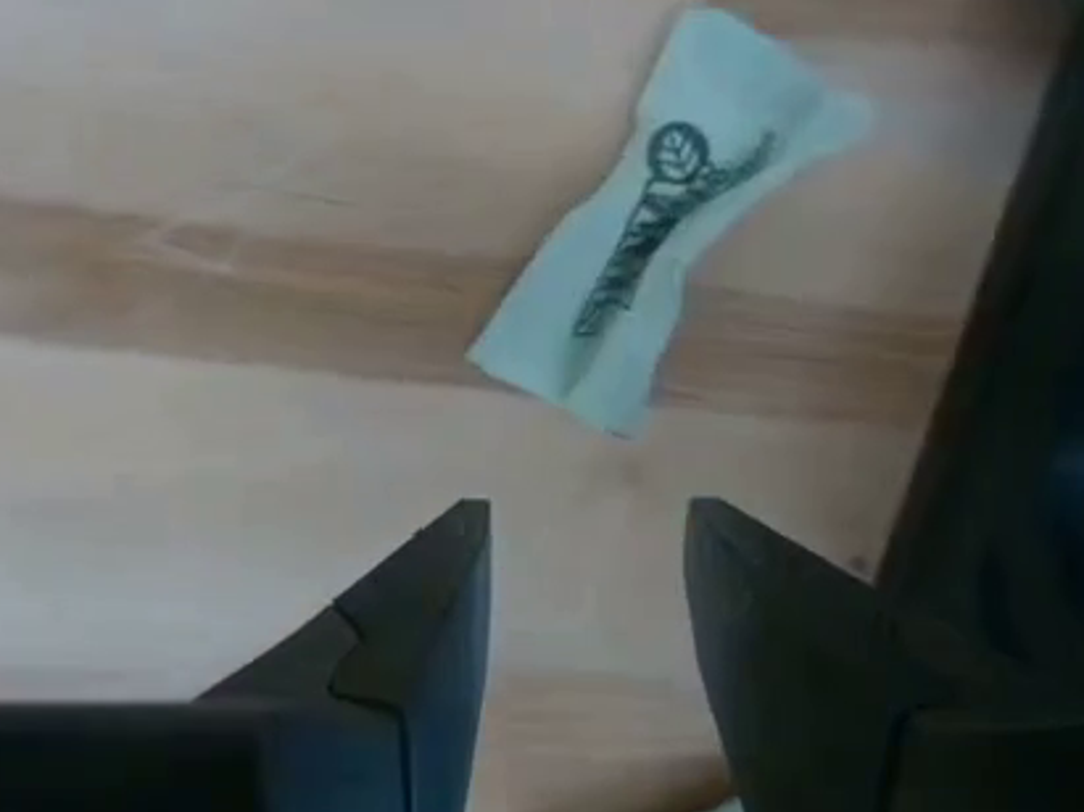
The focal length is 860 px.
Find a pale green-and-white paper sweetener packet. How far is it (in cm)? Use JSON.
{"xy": [745, 117], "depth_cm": 12.2}
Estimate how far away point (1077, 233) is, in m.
0.126
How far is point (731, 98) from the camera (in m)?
0.121
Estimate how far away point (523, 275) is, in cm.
12.6
